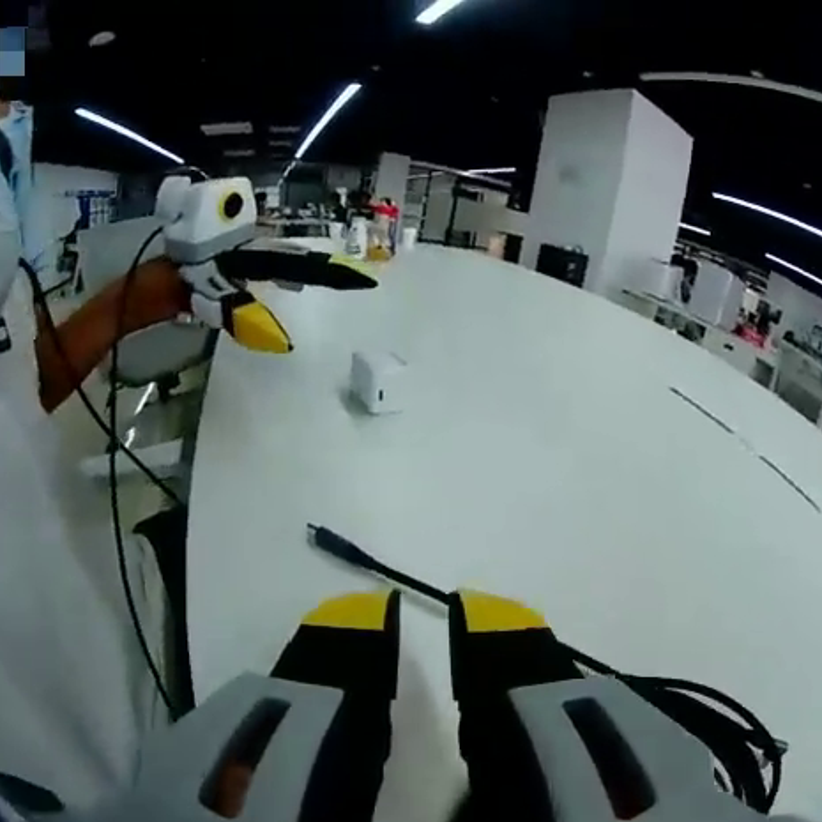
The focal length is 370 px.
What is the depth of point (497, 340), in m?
0.494
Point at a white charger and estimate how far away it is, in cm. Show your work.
Position in the image: (377, 384)
Endpoints: (379, 352), (379, 412)
Size in the image = 412 - 352 = 60 px
Real size ≈ 4.5 cm
Distance from the camera = focal length * real size / size in the image = 370 * 4.5 / 60 = 27.8 cm
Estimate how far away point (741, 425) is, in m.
0.406
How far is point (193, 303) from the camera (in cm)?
23.7
